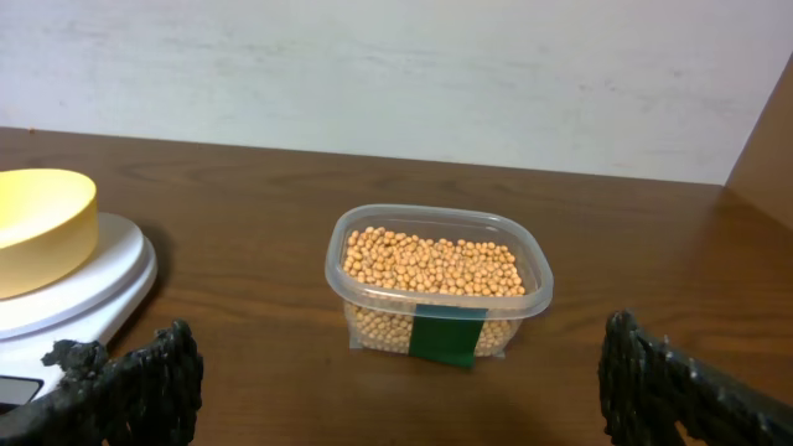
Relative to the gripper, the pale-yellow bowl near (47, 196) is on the left.
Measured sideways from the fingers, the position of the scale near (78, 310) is 21 cm left.
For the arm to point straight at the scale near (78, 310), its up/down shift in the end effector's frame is 9 cm down.
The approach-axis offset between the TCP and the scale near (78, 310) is 14 cm.
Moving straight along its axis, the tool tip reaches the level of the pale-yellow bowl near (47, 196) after 22 cm.
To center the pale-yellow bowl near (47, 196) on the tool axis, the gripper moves 28 cm left and 4 cm down.
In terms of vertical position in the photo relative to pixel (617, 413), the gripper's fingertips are further up.
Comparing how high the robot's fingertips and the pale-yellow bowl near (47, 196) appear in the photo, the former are lower.
